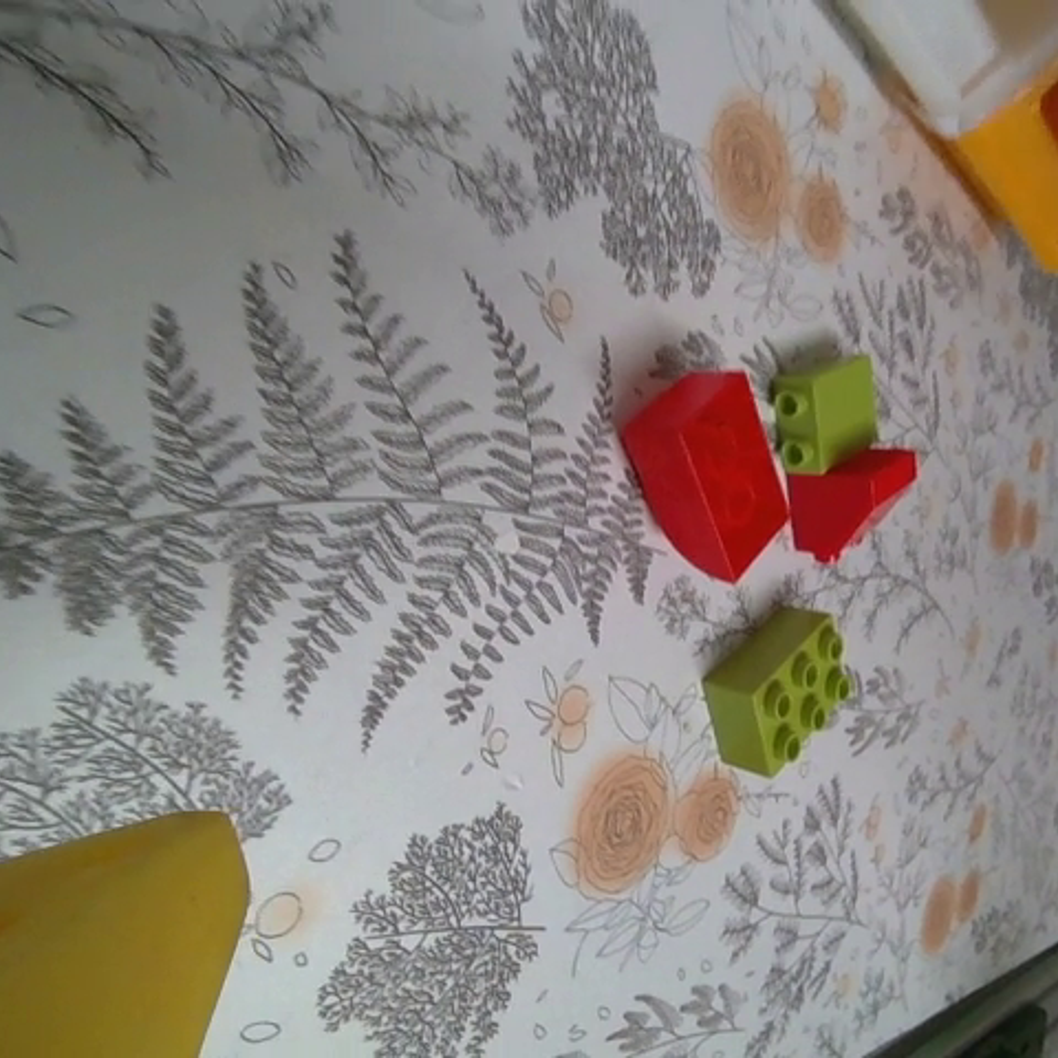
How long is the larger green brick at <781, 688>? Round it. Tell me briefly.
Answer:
around 5 centimeters
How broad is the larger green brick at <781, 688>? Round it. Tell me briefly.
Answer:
About 4 centimeters across.
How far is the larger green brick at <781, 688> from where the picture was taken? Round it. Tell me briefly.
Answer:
Roughly 25 centimeters.
